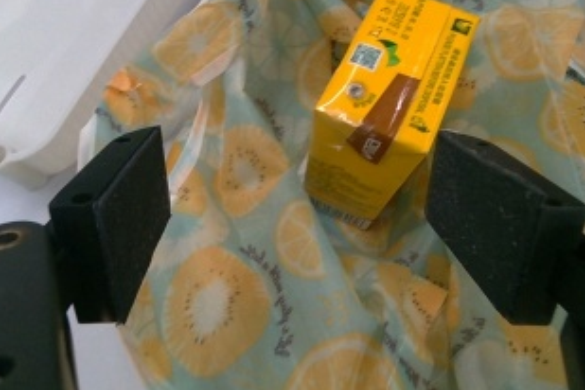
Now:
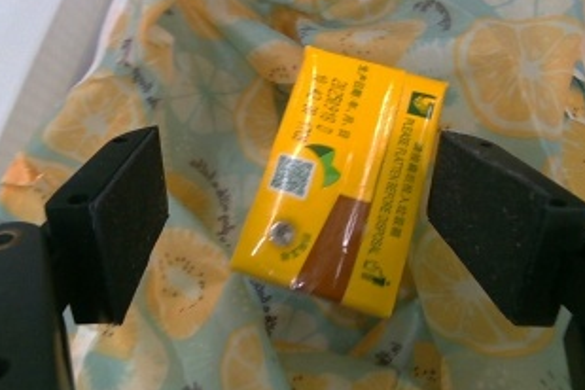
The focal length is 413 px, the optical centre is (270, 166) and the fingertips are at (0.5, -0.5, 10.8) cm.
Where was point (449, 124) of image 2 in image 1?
[476, 78]
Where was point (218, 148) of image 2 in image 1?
[279, 93]
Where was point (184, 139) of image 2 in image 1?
[254, 80]
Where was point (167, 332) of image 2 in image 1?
[227, 212]
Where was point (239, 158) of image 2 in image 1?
[295, 104]
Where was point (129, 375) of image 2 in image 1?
[200, 227]
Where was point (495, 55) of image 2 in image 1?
[516, 25]
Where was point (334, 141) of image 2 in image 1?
[397, 39]
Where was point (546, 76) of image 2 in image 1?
[554, 43]
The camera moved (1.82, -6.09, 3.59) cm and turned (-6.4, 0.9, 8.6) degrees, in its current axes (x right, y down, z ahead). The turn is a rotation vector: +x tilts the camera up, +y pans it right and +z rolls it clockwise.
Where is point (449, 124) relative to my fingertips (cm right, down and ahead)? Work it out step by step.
Same point in image 1: (476, 78)
Lens distortion: small
With the camera's turn undone = (476, 78) rotated by (6.4, -0.9, -8.6) degrees = (456, -1)
Parallax in y = -1 − 124 = -125 px
Pixels from centre = -1 − 166 = -167 px
Depth = (focal length × move down − pixels from centre × move ahead) ÷ parallax = (413 × (-6.09) − (-167) × 3.59) ÷ (-125) = (-2515.17 − (-599.53)) ÷ (-125) = -1915.64 ÷ (-125) = 15.3 cm
Right of the camera = (x − centre x) × depth ÷ focal length = (449 − 270) × 15.3 ÷ 413 = 6.6 cm
Down from the camera = (y − centre y) × depth ÷ focal length = (124 − 166) × 15.3 ÷ 413 = -1.6 cm
From the fingertips = (right, down, depth) − fingertips = (6.6, -1.6, 15.3) − (0.5, -0.5, 10.8) = (6.1, -1.1, 4.5) cm
Between the fingers? no
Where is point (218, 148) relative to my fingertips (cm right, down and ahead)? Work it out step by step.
Same point in image 1: (279, 93)
Lens distortion: small
With the camera's turn undone = (279, 93) rotated by (6.4, -0.9, -8.6) degrees = (258, 44)
Parallax in y = 44 − 148 = -104 px
Pixels from centre = 44 − 166 = -122 px
Depth = (focal length × move down − pixels from centre × move ahead) ÷ parallax = (413 × (-6.09) − (-122) × 3.59) ÷ (-104) = (-2515.17 − (-437.98)) ÷ (-104) = -2077.19 ÷ (-104) = 20.0 cm
Right of the camera = (x − centre x) × depth ÷ focal length = (218 − 270) × 20.0 ÷ 413 = -2.5 cm
Down from the camera = (y − centre y) × depth ÷ focal length = (148 − 166) × 20.0 ÷ 413 = -0.9 cm
From the fingertips = (right, down, depth) − fingertips = (-2.5, -0.9, 20.0) − (0.5, -0.5, 10.8) = (-3.0, -0.4, 9.2) cm
Between the fingers? no
